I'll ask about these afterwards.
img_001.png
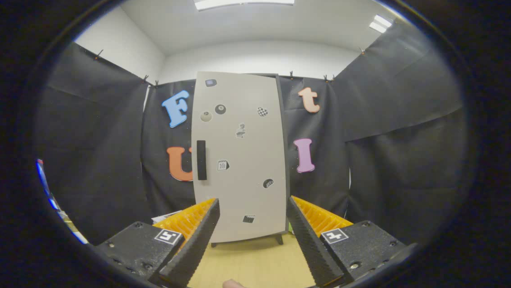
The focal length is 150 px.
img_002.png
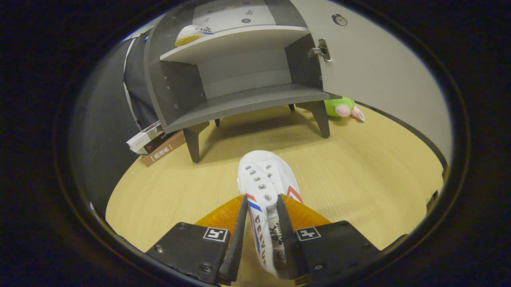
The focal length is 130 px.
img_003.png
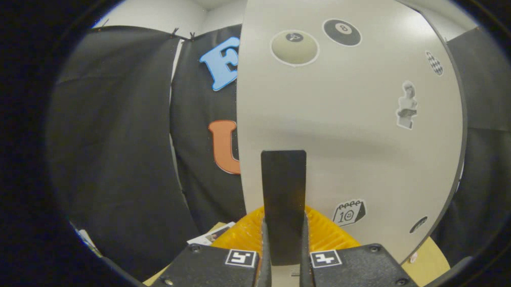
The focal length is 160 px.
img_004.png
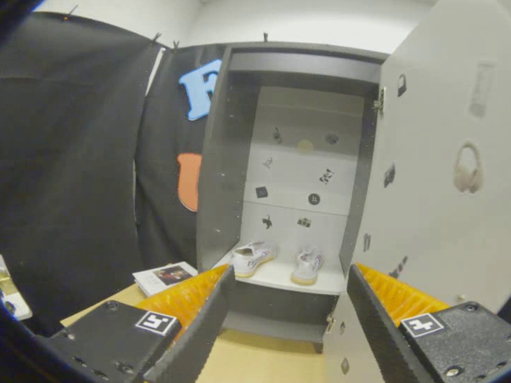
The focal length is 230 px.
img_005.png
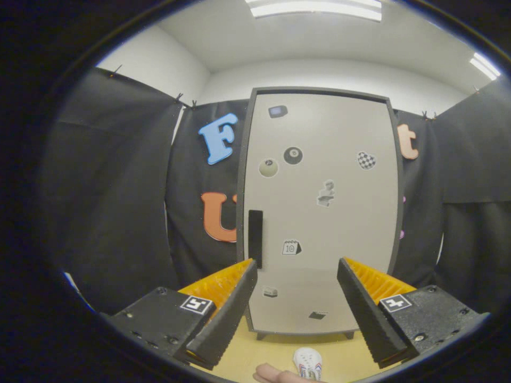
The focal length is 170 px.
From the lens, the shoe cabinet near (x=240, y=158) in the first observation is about 19.3in away.
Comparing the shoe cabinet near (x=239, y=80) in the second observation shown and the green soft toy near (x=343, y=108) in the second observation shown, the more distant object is the shoe cabinet.
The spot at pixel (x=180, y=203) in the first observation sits 36.2in from the camera.
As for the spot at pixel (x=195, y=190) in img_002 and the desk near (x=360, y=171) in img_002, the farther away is the spot at pixel (x=195, y=190) in img_002.
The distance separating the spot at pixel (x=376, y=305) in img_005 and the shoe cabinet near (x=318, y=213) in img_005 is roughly 11.6in.
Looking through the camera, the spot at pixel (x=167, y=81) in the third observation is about 31.9in away.
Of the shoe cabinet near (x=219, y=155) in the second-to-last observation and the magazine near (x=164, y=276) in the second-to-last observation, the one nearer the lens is the shoe cabinet.
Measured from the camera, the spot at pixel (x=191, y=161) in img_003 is 34.4in away.
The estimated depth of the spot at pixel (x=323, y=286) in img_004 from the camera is 19.7in.
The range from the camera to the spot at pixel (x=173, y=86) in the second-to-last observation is 39.6in.
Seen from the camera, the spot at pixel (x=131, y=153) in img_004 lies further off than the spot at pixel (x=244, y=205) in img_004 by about 10.9in.
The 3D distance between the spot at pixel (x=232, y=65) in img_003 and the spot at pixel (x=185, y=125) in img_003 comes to 17.6in.
